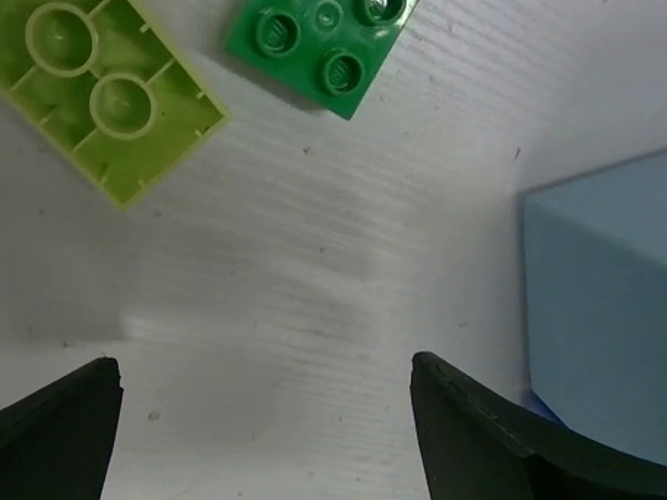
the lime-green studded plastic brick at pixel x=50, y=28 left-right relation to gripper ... left
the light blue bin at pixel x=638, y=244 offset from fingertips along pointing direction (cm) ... 0.7
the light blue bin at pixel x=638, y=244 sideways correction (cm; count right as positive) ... 8.2
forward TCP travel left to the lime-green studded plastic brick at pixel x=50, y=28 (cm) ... 2.8
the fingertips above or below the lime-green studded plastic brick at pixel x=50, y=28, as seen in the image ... below
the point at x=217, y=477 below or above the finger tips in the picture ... below
